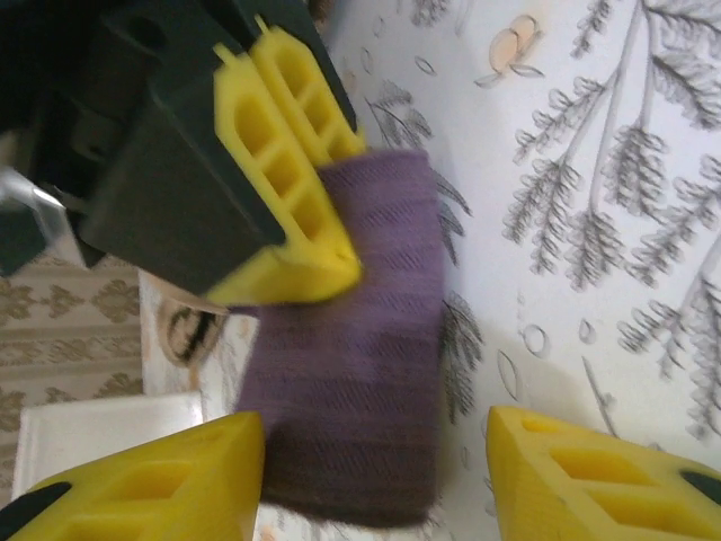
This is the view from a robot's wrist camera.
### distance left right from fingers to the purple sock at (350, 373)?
left by 0.5 centimetres

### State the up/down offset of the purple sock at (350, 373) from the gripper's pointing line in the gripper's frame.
up by 0.7 centimetres

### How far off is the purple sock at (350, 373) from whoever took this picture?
roughly 10.0 centimetres

